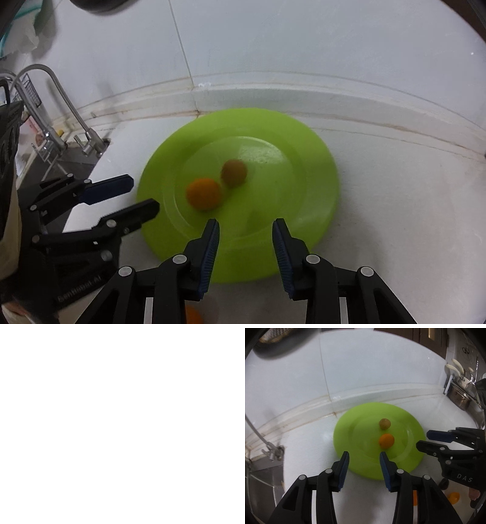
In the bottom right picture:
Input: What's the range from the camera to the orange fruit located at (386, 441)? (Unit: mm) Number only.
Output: 171
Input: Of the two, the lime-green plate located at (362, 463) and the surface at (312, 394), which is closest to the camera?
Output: lime-green plate located at (362, 463)
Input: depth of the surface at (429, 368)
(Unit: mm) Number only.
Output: 275
